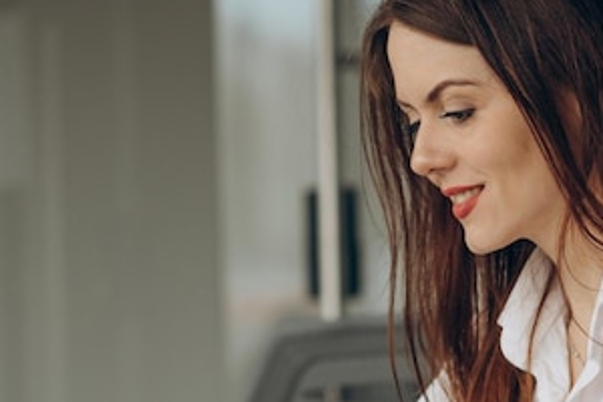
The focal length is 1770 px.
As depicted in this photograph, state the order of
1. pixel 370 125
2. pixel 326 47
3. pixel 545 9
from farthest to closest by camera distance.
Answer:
pixel 326 47 → pixel 370 125 → pixel 545 9

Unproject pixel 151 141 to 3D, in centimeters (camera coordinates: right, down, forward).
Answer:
(-33, -13, 389)

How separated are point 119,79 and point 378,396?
1.73m

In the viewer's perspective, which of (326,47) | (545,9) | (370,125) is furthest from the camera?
(326,47)

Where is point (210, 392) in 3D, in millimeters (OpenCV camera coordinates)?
(-202, 424, 3908)

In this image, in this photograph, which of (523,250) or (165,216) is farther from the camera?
(165,216)

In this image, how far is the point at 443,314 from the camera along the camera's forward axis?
1.83m

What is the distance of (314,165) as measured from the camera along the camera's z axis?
381 cm

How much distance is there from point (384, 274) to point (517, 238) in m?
1.95

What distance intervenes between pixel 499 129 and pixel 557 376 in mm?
265

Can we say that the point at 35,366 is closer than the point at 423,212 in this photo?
No

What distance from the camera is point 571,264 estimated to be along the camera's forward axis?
1692 millimetres

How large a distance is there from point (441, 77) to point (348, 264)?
205 centimetres

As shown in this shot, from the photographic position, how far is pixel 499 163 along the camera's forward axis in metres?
1.61

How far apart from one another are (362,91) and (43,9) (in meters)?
2.03

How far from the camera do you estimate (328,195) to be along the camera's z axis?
3.68 m

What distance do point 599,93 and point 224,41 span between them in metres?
2.43

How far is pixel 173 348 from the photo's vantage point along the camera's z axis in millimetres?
3888

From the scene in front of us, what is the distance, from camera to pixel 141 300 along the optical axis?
387cm

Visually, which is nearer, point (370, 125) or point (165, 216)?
point (370, 125)

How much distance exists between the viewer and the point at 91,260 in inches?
151

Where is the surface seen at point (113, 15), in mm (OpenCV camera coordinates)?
(-407, -402, 3855)

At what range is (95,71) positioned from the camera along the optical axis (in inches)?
151
